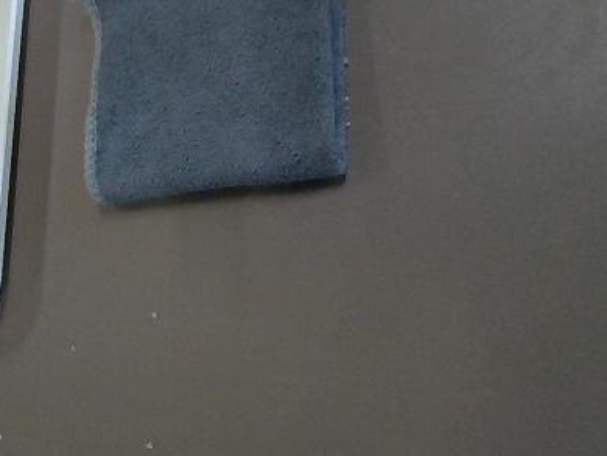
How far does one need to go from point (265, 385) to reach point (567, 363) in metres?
0.12

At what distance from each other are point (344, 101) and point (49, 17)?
0.584 ft

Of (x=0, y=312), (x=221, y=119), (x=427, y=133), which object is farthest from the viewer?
(x=0, y=312)

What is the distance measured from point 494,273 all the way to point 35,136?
238 millimetres

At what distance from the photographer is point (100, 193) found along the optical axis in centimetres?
33.4

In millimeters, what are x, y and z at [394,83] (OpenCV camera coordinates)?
(39, -62, 307)

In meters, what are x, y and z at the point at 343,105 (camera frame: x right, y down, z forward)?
(0.017, -0.053, 0.308)

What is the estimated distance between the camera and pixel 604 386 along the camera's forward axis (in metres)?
0.26

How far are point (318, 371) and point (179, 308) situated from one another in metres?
0.07

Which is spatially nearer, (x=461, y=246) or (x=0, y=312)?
(x=461, y=246)

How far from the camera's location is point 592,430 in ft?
0.86

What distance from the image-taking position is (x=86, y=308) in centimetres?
34.0

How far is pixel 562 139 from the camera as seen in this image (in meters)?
0.28

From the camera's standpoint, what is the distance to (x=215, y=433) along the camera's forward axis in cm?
30.9

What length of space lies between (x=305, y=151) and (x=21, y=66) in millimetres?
179

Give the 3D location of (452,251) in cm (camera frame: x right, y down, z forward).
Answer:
(5.9, 0.9, 28.7)

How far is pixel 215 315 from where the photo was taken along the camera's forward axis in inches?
12.49

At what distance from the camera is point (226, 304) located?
31.6cm

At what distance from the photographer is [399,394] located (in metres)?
0.29

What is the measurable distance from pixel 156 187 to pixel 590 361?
0.19 metres

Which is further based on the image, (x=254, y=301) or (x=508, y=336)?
(x=254, y=301)

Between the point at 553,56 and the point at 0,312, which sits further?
the point at 0,312

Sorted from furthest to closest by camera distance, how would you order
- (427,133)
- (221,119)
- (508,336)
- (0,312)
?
(0,312) > (221,119) > (427,133) > (508,336)
